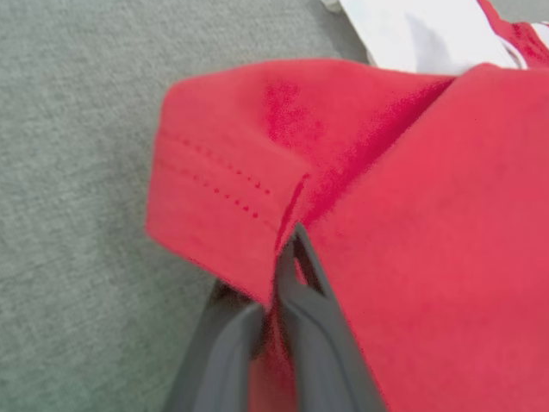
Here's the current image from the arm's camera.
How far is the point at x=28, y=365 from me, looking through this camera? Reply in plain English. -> 8.7 centimetres, roughly.
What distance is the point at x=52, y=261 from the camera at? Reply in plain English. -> 9.7 centimetres or so.
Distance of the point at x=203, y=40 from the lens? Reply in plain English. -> It's 14.0 centimetres away.
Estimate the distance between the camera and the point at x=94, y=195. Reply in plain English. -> 10.8 centimetres from the camera.
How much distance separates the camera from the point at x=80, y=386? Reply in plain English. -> Roughly 9.0 centimetres.
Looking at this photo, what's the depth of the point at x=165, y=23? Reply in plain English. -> Roughly 13.4 centimetres from the viewpoint.
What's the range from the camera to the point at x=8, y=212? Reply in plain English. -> Around 9.7 centimetres.
